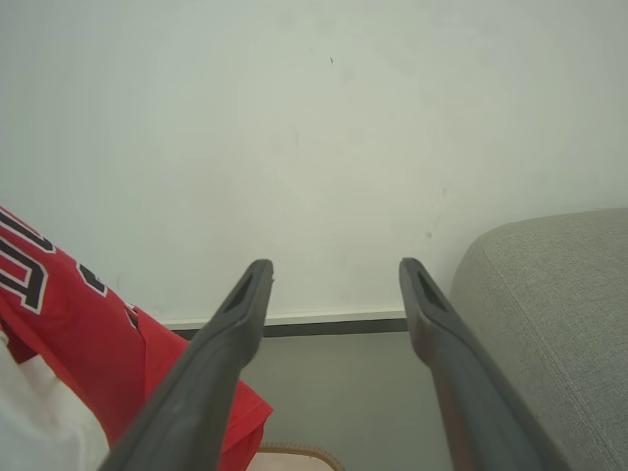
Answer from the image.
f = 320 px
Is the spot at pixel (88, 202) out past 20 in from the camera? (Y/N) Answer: Y
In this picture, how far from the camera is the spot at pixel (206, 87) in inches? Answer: 24.0
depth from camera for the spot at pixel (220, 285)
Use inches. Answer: 31.3
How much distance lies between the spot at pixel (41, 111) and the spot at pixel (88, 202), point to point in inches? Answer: 7.6
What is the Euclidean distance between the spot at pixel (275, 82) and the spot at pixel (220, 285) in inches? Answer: 18.4
